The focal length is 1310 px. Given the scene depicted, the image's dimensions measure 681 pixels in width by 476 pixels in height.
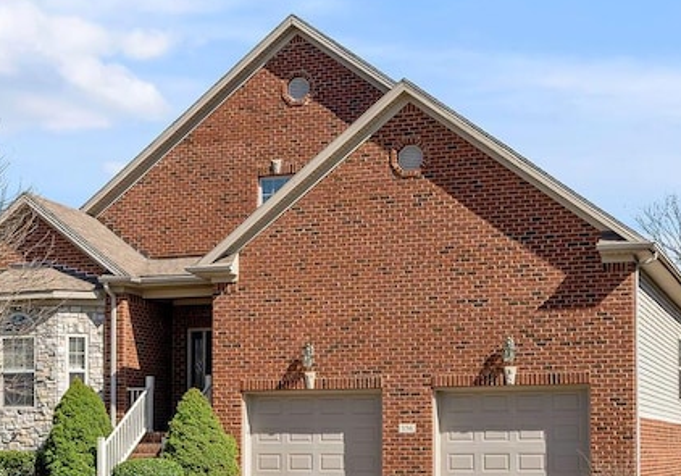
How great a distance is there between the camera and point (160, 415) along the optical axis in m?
27.3

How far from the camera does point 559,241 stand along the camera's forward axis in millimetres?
22519

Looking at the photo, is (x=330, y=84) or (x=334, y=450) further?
(x=330, y=84)

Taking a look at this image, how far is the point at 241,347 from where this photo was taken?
24.5m

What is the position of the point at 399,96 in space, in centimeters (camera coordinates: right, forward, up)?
(105, 2357, 254)

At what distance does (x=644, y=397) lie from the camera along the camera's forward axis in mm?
23306

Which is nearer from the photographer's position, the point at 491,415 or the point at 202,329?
the point at 491,415

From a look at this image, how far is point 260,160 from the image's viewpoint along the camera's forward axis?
29.2 meters

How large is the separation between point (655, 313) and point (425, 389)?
502 centimetres

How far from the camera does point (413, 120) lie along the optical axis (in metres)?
23.7

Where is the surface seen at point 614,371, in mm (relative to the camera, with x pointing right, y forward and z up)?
(4584, 21922, -2245)

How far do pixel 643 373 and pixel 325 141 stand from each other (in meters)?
9.18

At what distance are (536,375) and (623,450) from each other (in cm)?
192

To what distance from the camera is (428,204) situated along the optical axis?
77.0 ft

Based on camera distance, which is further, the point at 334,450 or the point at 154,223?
the point at 154,223

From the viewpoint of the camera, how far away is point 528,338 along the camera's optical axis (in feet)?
73.8

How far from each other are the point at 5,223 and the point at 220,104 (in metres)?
5.84

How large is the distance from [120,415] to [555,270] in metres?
9.30

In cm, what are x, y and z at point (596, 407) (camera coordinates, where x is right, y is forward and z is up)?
(430, 2197, -285)

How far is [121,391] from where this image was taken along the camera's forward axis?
26052mm

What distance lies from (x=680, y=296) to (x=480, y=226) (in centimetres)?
619
